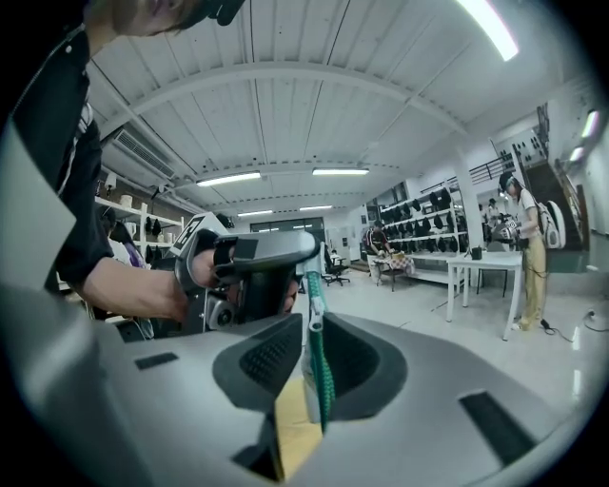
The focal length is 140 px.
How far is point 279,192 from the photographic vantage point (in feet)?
14.068

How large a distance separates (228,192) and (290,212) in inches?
83.52

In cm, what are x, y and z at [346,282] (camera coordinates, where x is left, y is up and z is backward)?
(-104.9, -120.1, -391.8)

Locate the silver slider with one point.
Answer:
[313,314]

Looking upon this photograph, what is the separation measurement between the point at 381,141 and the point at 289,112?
1799 millimetres

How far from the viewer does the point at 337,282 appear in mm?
4035

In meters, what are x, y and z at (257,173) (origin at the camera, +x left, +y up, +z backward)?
(0.961, 1.232, -2.402)

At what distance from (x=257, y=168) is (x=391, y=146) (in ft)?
9.314

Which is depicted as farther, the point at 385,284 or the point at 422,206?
the point at 385,284

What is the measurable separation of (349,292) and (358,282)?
0.754 metres

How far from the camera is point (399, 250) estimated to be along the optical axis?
10.851 ft

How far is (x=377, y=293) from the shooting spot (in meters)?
2.732

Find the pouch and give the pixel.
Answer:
(322,380)

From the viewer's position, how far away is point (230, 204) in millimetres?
4468

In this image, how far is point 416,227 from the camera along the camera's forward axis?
2.660 m

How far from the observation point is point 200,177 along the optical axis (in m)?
2.481

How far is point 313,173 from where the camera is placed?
2.653 meters

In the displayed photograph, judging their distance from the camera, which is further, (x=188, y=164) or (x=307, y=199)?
(x=307, y=199)

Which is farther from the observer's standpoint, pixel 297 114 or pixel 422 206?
pixel 422 206
